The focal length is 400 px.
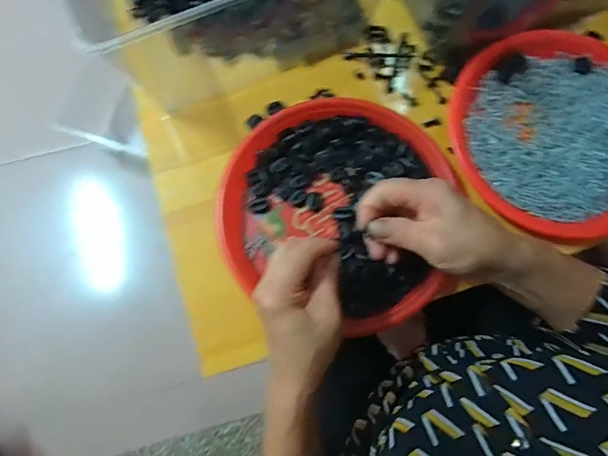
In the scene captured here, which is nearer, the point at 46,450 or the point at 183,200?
the point at 183,200

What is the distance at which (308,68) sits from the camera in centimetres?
46.0

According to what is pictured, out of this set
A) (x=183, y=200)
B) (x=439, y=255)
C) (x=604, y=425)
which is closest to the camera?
(x=604, y=425)

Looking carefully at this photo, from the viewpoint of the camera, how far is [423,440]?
0.872 feet

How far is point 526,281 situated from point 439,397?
0.370 feet

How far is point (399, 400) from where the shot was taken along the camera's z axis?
37.4 cm

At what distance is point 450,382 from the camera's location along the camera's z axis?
0.30 meters

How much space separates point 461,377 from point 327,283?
0.400ft

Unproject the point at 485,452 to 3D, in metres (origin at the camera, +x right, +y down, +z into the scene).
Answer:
(0.115, 0.142, 0.255)

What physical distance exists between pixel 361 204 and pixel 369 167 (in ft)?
0.37

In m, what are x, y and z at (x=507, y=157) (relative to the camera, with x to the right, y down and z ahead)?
(0.217, -0.076, 0.429)

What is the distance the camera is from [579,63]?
0.45 meters

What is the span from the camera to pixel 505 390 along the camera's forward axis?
27.8 centimetres

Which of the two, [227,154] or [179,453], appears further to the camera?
[179,453]

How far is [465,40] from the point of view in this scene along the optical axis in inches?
17.83

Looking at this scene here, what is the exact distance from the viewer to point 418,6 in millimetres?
480

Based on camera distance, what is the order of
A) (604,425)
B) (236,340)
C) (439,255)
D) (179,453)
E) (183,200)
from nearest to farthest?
(604,425)
(439,255)
(236,340)
(183,200)
(179,453)

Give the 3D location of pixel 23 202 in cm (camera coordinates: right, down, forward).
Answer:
(-102.8, -9.3, 147.1)

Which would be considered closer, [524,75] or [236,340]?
[236,340]

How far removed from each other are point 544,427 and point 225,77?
43.5 cm

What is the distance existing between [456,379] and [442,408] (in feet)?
0.09

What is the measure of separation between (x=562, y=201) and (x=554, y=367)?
211 mm

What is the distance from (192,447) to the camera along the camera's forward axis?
0.84m
